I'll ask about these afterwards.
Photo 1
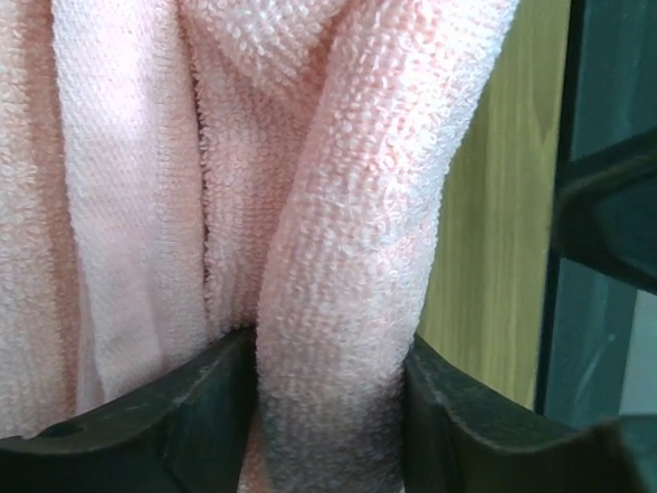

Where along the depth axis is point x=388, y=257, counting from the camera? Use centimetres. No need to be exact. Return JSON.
{"value_cm": 10}
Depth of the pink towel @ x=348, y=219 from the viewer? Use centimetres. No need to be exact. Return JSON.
{"value_cm": 10}
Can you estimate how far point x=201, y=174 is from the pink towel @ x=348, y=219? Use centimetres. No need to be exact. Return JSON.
{"value_cm": 4}
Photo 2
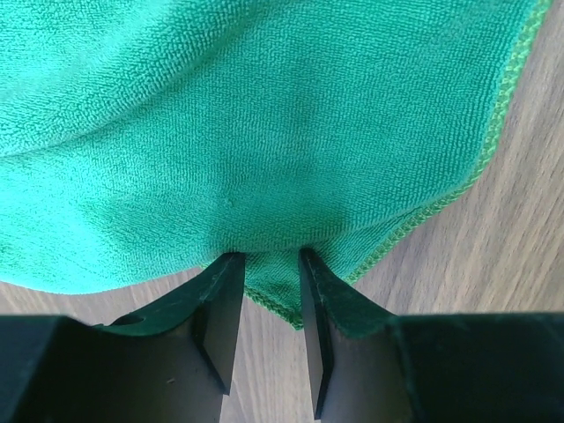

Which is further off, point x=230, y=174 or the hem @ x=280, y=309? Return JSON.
{"value": "hem @ x=280, y=309"}
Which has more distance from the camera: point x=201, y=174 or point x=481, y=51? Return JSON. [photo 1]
{"value": "point x=201, y=174"}
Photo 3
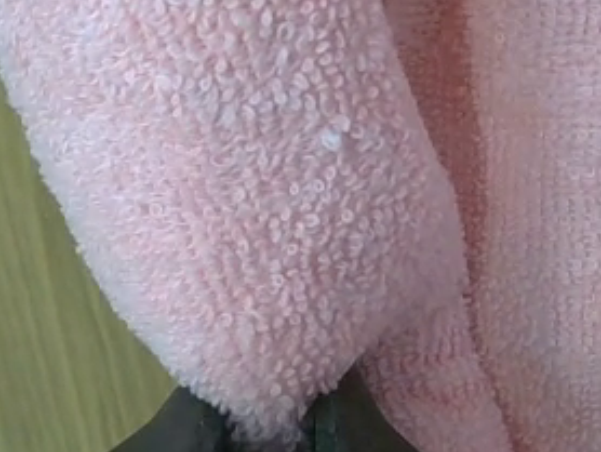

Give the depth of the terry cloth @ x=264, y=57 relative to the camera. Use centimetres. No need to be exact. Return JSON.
{"value_cm": 11}
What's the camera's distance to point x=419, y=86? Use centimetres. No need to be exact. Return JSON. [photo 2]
{"value_cm": 10}
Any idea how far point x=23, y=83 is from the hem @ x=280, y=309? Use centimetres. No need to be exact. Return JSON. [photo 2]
{"value_cm": 13}
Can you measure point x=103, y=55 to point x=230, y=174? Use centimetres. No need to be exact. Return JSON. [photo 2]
{"value_cm": 5}
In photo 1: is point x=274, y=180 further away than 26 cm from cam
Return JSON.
{"value": false}
